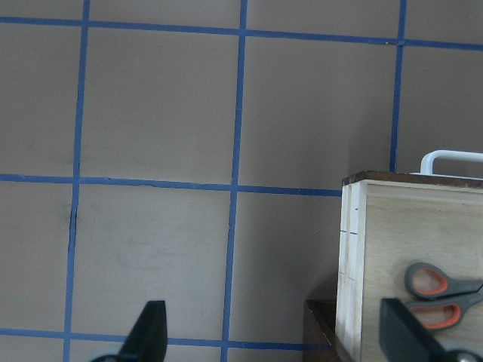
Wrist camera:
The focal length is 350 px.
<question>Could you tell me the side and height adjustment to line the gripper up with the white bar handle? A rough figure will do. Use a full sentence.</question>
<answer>Move 8 inches to the right and 3 inches up to align with the white bar handle.</answer>
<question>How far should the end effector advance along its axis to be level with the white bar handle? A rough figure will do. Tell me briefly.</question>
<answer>The white bar handle: 9 inches.</answer>
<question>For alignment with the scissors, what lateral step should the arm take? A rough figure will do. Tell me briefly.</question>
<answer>My estimate is 9 inches to the right.</answer>
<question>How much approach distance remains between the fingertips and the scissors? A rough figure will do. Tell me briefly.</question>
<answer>9 inches in the pointing direction.</answer>
